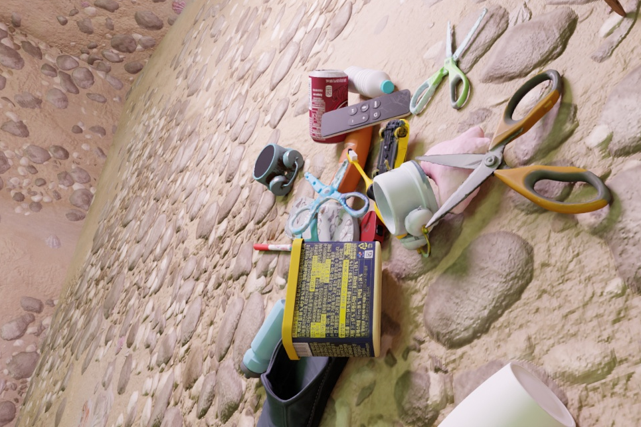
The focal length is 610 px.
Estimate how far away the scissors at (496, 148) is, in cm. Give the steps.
Opposite edges: (425, 228), (570, 166)
Physical size across the view ≈ 16.2 cm
Size in pixels = √((570 − 425)² + (228 − 166)²) = 158 px
Distance = focal length × physical size ÷ size in pixels = 610 × 16.2 ÷ 158 = 62.5 cm
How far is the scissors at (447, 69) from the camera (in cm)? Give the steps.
Opposite edges: (486, 8), (412, 113)
Physical size across the view ≈ 17.6 cm
Size in pixels = √((486 − 412)² + (113 − 8)²) = 128 px
Distance = focal length × physical size ÷ size in pixels = 610 × 17.6 ÷ 128 = 83.9 cm
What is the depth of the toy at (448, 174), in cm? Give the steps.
Opposite edges: (423, 171), (490, 139)
Physical size across the view ≈ 8.4 cm
Size in pixels = √((490 − 423)² + (171 − 139)²) = 74 px
Distance = focal length × physical size ÷ size in pixels = 610 × 8.4 ÷ 74 = 69.2 cm
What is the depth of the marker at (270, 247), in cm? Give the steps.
Opposite edges: (253, 247), (291, 247)
Physical size across the view ≈ 6.6 cm
Size in pixels = 291 − 253 = 38 px
Distance = focal length × physical size ÷ size in pixels = 610 × 6.6 ÷ 38 = 105.9 cm
